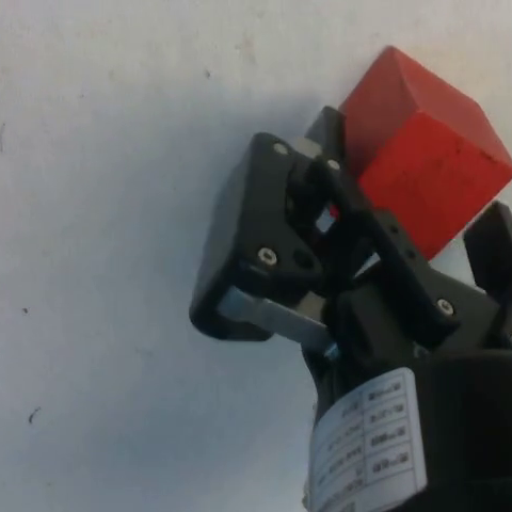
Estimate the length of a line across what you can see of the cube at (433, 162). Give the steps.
Actual size ~ 6.7 cm
Endpoints: (356, 86), (481, 210)
Size in the image = sqrt((481 - 356)**2 + (210 - 86)**2) = 176 px
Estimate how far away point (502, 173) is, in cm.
22.6
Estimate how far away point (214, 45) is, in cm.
23.3
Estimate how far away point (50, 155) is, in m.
0.25
